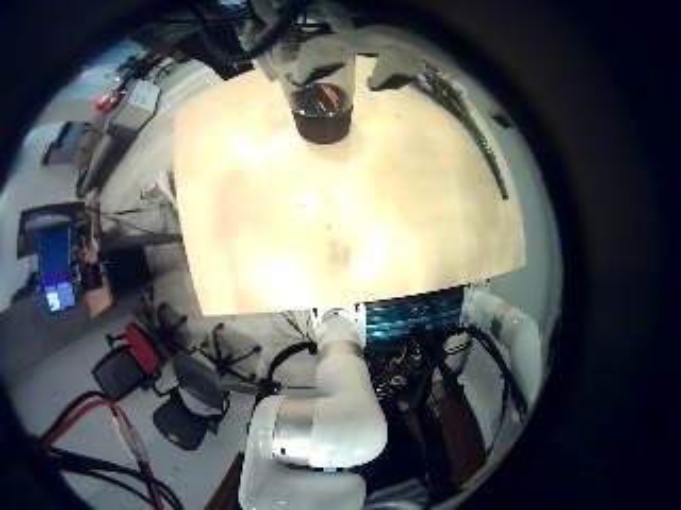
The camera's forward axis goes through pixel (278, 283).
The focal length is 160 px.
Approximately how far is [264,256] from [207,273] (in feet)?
0.582

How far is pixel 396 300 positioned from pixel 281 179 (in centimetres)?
40.9

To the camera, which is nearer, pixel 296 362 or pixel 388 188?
pixel 388 188

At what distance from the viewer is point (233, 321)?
4.471ft

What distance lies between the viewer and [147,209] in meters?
1.234

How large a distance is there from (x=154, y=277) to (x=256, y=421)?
6.404ft

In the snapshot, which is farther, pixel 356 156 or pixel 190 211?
pixel 190 211

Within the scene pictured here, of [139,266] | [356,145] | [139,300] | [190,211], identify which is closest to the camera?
[356,145]

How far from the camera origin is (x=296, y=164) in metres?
0.295

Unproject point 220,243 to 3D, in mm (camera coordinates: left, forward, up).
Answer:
(147, 387, 100)

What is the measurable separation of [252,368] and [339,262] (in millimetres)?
1499

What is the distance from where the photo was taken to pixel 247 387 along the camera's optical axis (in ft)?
4.854

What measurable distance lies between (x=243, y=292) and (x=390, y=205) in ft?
1.296

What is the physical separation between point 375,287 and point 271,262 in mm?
241

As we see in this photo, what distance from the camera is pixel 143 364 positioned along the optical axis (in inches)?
46.98

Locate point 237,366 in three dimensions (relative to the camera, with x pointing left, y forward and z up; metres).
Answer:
(0.419, 1.497, -0.873)

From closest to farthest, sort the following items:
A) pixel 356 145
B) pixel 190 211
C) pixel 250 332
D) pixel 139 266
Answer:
pixel 356 145 → pixel 190 211 → pixel 250 332 → pixel 139 266

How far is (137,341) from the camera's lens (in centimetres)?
110.8

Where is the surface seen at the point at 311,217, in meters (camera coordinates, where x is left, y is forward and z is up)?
(-0.071, 0.317, 0.136)

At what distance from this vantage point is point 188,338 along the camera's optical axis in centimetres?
159.2

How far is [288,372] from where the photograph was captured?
4.632 feet

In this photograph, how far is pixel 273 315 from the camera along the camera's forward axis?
124.4 centimetres
